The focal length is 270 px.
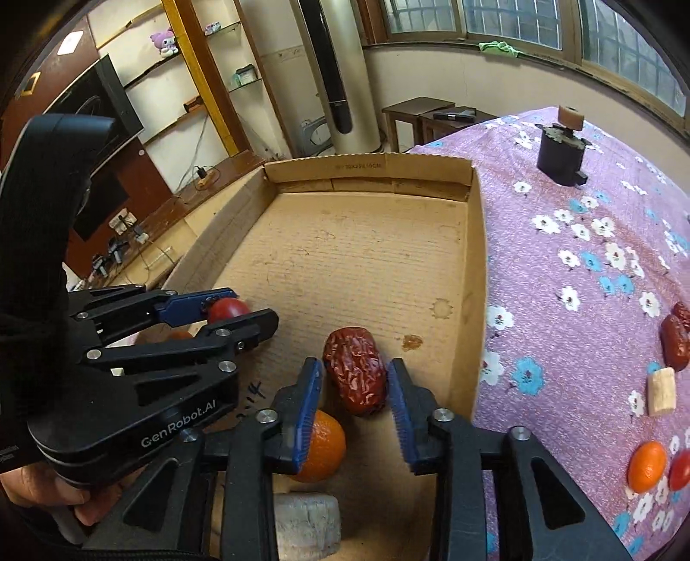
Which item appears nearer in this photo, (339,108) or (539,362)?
(539,362)

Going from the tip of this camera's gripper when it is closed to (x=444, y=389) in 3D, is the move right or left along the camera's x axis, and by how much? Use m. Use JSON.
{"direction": "right", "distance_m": 0.047}

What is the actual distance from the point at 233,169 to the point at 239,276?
1.608 meters

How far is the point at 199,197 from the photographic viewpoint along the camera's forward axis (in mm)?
1337

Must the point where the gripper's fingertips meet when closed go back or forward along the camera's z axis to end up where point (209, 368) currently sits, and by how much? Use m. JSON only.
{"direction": "back", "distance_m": 0.044}

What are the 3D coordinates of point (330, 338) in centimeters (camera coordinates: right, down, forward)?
(-1.1, 2.1, 13.2)

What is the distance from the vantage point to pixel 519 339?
0.461ft

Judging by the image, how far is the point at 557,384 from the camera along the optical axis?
0.387 ft

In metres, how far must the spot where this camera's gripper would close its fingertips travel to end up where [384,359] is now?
0.021

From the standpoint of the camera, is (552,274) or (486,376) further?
(552,274)

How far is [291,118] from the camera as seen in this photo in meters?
1.612

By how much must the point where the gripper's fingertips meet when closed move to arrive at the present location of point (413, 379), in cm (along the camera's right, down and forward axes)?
(3.1, 0.7, 0.4)

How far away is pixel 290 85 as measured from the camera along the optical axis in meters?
1.413

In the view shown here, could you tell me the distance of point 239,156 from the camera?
1546mm

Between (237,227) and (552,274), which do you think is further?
(237,227)

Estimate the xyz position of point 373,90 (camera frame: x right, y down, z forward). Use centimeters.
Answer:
(16.1, -153.0, 153.0)

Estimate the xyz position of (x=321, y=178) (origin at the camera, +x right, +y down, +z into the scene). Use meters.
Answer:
(-0.028, -0.112, 0.232)

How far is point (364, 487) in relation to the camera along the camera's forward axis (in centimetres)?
10.6

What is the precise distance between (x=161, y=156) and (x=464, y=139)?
190.5cm

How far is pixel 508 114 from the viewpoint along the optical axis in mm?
928

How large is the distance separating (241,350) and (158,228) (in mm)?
1681

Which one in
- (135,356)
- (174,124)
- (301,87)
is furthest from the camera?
(301,87)

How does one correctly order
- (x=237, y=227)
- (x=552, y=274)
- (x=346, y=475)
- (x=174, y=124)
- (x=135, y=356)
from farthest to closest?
(x=174, y=124) > (x=237, y=227) > (x=552, y=274) > (x=346, y=475) > (x=135, y=356)

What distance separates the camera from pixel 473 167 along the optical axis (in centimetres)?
17.4

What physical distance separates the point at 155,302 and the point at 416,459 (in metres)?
0.153

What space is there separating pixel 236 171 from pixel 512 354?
1.704 m

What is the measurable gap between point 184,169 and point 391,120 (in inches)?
56.20
